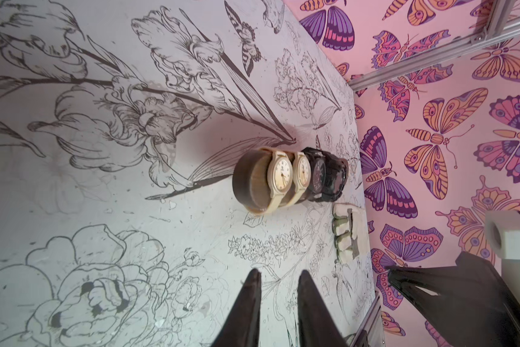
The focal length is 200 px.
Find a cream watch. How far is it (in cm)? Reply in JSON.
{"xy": [302, 167], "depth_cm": 21.4}
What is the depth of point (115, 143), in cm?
16.4
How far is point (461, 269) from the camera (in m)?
0.214
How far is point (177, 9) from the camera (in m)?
0.224
